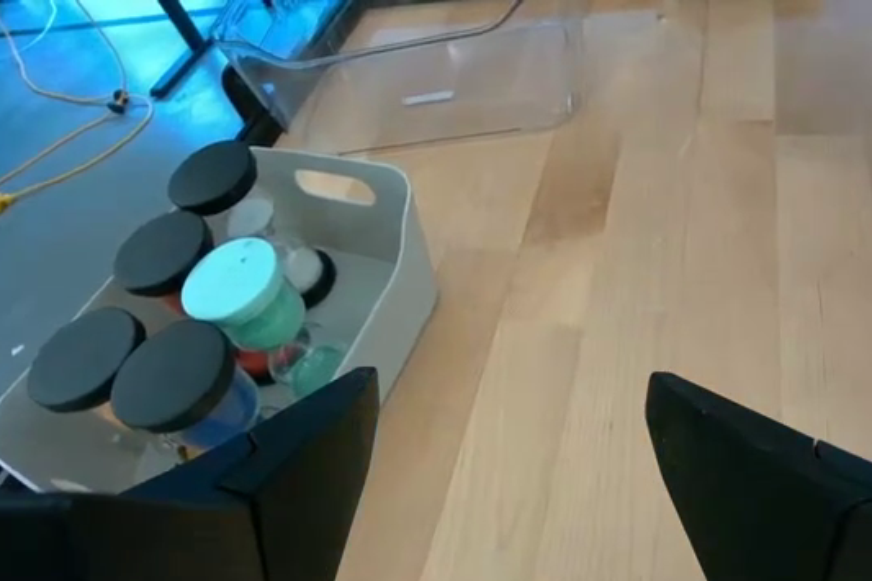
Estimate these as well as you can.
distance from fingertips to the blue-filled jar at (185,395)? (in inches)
approximately 5.4 in
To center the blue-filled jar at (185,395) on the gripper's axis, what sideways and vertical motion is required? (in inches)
left: 4.3 in, then down: 1.6 in
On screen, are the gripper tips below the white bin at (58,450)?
no
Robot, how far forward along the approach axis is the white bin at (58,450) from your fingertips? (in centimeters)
approximately 11.5 cm
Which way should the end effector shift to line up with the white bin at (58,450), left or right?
left
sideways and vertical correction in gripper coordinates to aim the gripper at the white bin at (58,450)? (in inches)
left: 8.1 in, then down: 3.9 in
